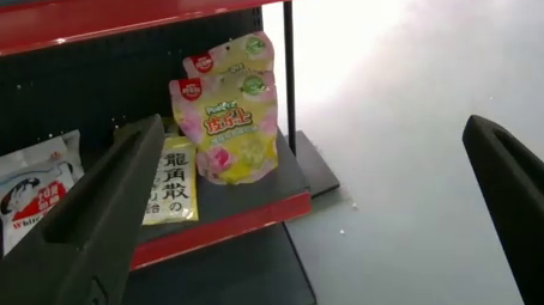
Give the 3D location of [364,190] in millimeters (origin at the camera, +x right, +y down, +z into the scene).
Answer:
(324, 131, 1360)

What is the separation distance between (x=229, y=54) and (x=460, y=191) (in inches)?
40.69

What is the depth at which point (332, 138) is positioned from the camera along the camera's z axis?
1521mm

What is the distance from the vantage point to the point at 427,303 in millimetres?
1108

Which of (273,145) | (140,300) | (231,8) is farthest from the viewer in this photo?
(140,300)

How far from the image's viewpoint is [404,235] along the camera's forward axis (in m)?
1.247

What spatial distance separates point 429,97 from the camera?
1672 millimetres

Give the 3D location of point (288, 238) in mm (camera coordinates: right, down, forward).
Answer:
(50, 241, 1116)

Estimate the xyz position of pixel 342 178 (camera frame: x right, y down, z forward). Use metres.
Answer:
(0.252, 0.092, 1.391)

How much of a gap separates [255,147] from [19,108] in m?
0.452

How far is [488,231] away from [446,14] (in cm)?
134.7

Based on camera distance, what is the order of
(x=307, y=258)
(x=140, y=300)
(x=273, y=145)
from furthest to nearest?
1. (x=307, y=258)
2. (x=140, y=300)
3. (x=273, y=145)

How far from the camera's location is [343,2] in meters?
2.192

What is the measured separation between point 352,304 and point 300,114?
2.534 ft

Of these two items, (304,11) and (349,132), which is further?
(304,11)

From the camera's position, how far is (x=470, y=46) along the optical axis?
191.8 cm

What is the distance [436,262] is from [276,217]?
71.3cm

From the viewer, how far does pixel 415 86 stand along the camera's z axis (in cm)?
172.0

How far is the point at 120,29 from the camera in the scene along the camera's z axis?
0.375m

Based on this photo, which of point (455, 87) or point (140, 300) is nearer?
point (140, 300)

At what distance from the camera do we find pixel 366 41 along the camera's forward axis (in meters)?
1.954

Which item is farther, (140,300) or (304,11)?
(304,11)

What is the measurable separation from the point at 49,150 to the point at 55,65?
0.155 m
